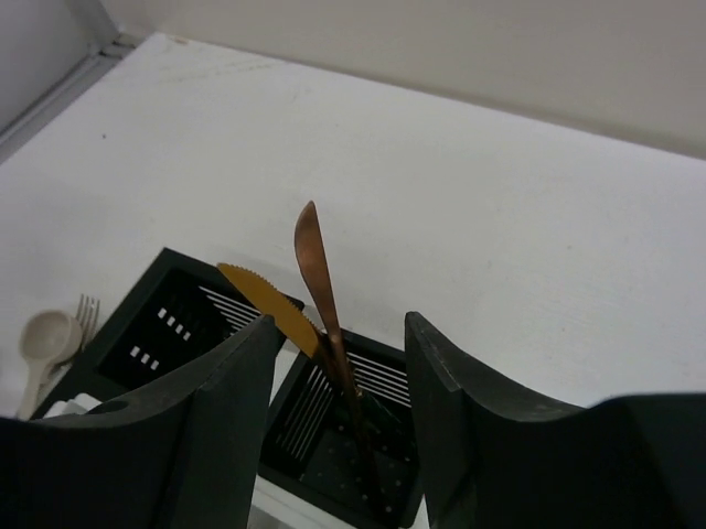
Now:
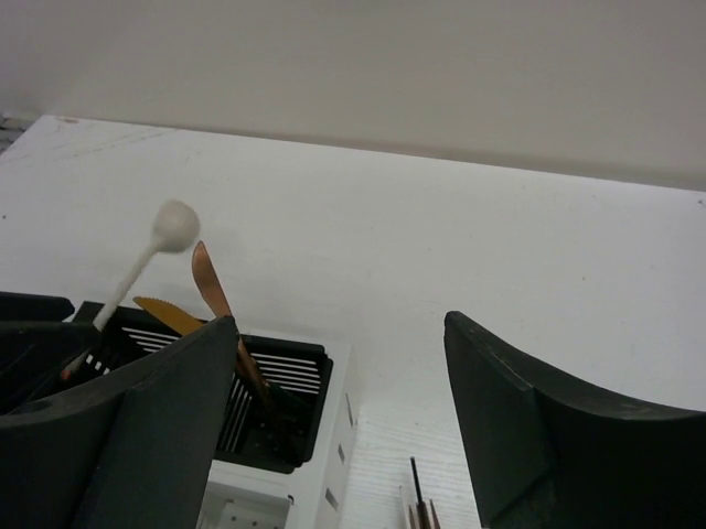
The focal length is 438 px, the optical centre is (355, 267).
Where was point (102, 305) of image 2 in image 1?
[181, 256]
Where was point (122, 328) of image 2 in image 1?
[199, 287]
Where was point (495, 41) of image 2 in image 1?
out of view
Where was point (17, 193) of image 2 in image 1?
[118, 113]
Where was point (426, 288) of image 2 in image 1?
[558, 294]
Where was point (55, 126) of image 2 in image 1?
[165, 45]
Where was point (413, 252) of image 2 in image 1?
[546, 247]
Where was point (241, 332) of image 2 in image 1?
[340, 326]
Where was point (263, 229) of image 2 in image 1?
[368, 189]
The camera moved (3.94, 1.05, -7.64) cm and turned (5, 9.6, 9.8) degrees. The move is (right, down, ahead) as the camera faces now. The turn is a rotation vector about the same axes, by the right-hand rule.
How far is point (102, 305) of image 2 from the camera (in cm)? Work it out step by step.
Match in image 1: (181, 256)
Lens distortion: small
Without the rotation = (181, 256) rotated by (-5, -9.6, -9.8) degrees = (92, 334)
Disparity in y = 334 - 305 = 29 px
Pixels from centre = 334 - 267 = 67 px
Depth = (focal length · move down - pixels from centre · move ahead) / disparity = (438 · 1.05 - 67 · (-7.64)) / 29 = (459.9 - (-511.88)) / 29 = 971.78 / 29 = 33.5 cm
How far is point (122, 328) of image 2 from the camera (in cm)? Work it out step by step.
Match in image 1: (199, 287)
Lens distortion: small
Without the rotation = (199, 287) rotated by (-5, -9.6, -9.8) degrees = (118, 364)
Disparity in y = 364 - 328 = 36 px
Pixels from centre = 364 - 267 = 97 px
Depth = (focal length · move down - pixels from centre · move ahead) / disparity = (438 · 1.05 - 97 · (-7.64)) / 36 = (459.9 - (-741.08)) / 36 = 1200.98 / 36 = 33.4 cm
